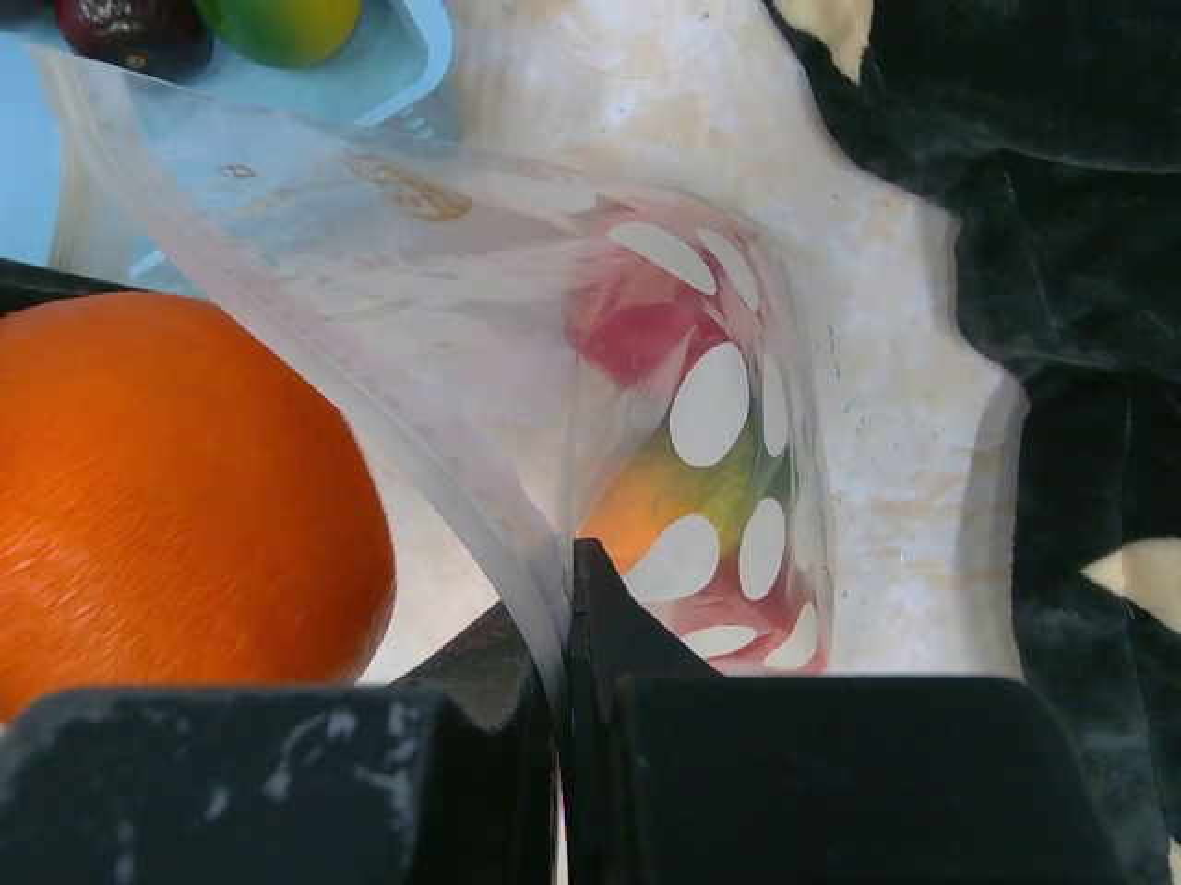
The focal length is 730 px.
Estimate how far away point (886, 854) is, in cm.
2.9
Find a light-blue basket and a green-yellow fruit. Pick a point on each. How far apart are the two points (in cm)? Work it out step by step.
Light-blue basket: at (388, 78), depth ~ 31.5 cm
Green-yellow fruit: at (272, 32), depth ~ 27.0 cm
Gap in the image plane ~ 3.2 cm
Depth gap = 31.5 - 27.0 = 4.5 cm
Total distance = sqrt(gap in the image plane**2 + depth gap**2) = sqrt(3.2**2 + 4.5**2) = 5.5 cm
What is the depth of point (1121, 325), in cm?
25.8
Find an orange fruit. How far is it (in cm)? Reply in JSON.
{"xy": [194, 535], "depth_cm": 9.0}
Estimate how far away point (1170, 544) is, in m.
0.269
